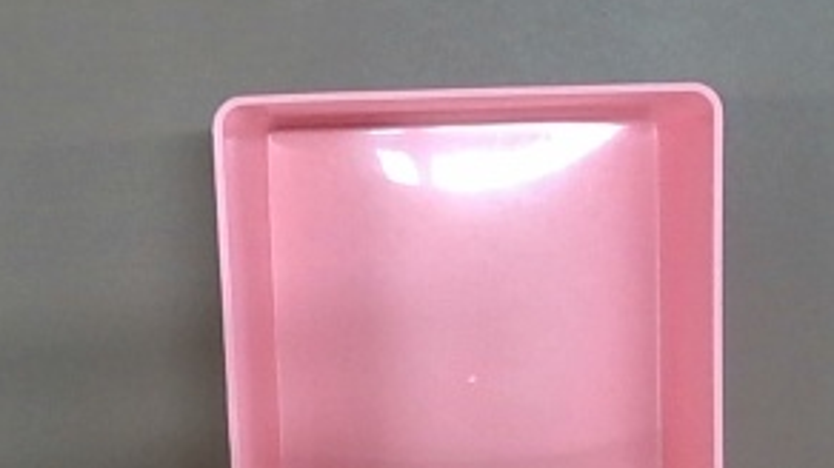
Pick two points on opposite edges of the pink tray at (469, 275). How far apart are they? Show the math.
Actual size ≈ 24.2 cm
Edges: (231, 420), (719, 406)
Size in pixels = sqrt((719 - 231)^2 + (420 - 406)^2) = 488 px
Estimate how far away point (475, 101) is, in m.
0.530
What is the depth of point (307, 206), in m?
0.620
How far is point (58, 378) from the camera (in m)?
0.633
